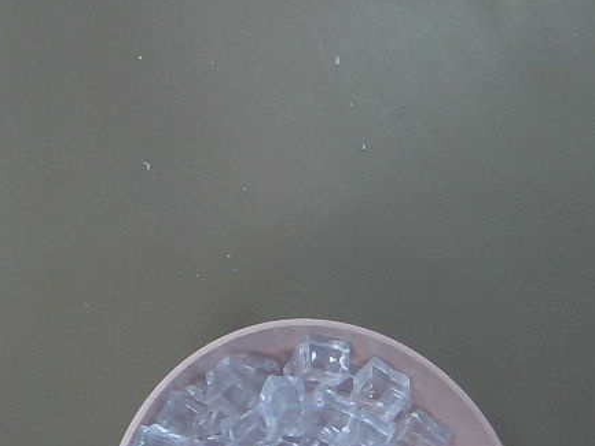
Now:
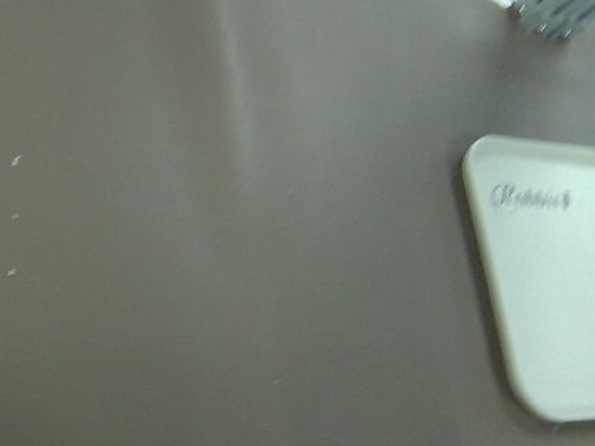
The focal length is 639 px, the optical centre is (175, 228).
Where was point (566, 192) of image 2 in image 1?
out of view
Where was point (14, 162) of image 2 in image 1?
[337, 61]
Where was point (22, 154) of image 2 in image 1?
[340, 51]
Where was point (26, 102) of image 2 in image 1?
[333, 10]
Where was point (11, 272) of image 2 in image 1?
[362, 148]
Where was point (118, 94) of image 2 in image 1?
out of view
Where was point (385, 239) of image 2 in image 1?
out of view
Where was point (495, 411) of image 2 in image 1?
out of view
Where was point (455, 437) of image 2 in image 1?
out of view
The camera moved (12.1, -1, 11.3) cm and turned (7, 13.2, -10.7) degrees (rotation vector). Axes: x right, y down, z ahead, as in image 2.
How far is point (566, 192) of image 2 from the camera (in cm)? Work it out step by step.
Match in image 1: out of view, so can't triangulate
Depth ≈ 51.8 cm
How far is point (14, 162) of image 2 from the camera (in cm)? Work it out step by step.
Match in image 1: (337, 61)
Lens distortion: small
Without the rotation = (337, 61) rotated by (-7, -13.2, 10.7) degrees = (205, 164)
Shift in x = 205 - 14 = 191 px
Pixels from centre = 205 - 175 = 30 px
Depth = (focal length * move right - pixels from centre * move ahead) / shift = (639 * 12.1 - 30 * 11.3) / 191 = (7731.9 - 339) / 191 = 7392.9 / 191 = 38.7 cm
